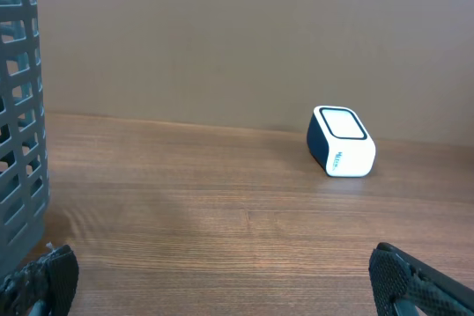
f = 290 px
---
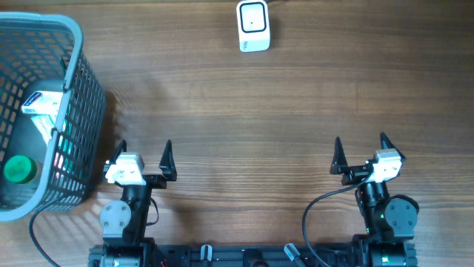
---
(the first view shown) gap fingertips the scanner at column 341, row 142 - 43.2 cm
